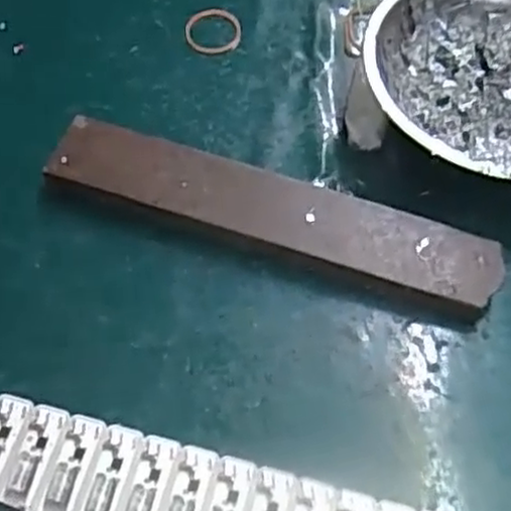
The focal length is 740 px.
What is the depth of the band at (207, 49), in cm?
39.6
